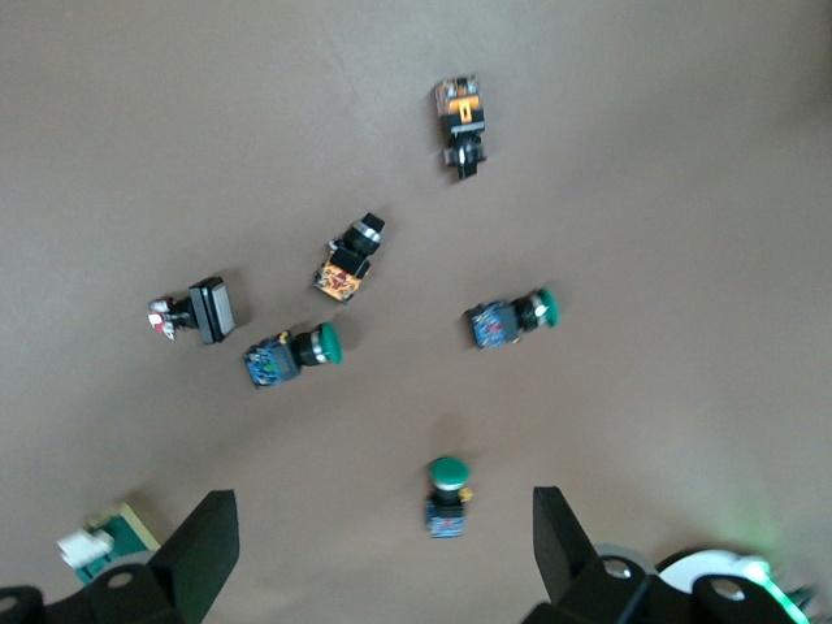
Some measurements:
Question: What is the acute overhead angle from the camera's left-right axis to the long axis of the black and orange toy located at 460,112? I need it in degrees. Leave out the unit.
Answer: 80

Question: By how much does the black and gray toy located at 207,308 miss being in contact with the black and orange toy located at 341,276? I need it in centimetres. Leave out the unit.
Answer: 7.1

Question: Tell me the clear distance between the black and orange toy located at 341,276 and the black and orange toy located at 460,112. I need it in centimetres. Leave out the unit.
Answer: 7.1

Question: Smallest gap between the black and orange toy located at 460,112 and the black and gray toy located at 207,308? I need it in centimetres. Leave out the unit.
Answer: 20.8

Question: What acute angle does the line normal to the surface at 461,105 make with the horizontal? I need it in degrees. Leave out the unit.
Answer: 86

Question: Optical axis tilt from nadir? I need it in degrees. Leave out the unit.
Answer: 18

